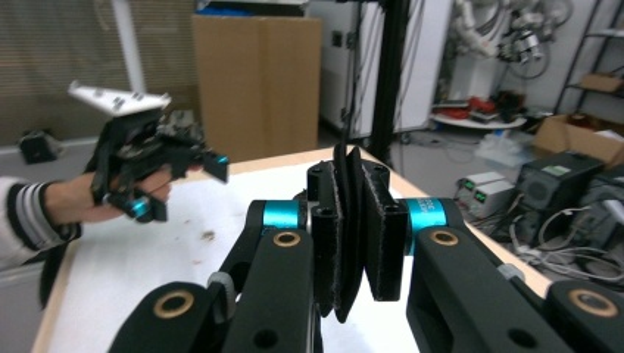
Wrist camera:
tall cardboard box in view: yes
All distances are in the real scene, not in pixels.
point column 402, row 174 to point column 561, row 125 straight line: 3.8 feet
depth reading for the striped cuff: 1.1 feet
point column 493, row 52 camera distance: 8.3 feet
